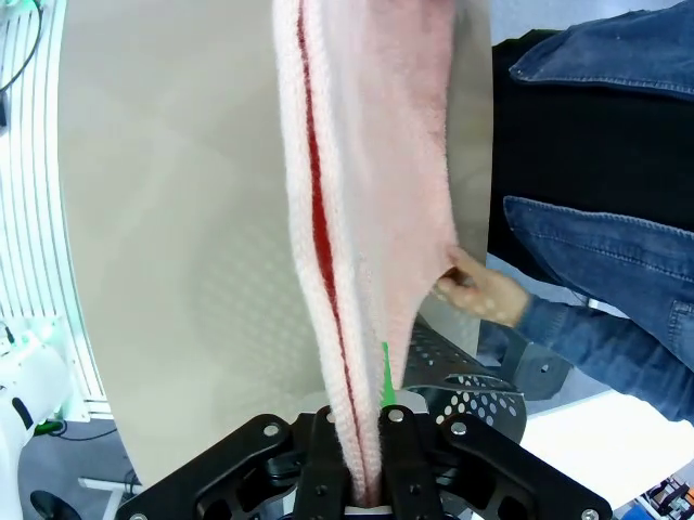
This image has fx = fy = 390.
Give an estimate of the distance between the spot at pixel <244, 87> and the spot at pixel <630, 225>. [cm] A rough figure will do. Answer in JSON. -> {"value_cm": 46}
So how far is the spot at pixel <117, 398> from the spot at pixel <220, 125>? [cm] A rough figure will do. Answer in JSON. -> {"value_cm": 44}
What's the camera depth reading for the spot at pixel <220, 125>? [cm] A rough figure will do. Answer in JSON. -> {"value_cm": 45}
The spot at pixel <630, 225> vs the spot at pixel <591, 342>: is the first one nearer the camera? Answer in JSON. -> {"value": true}
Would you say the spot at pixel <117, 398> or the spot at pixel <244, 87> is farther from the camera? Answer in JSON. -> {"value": "spot at pixel <117, 398>"}
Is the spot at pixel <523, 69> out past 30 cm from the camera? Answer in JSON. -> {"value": true}
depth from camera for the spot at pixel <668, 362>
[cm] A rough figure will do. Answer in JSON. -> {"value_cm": 32}
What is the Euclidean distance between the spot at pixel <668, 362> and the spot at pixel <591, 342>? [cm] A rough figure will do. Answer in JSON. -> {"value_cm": 10}
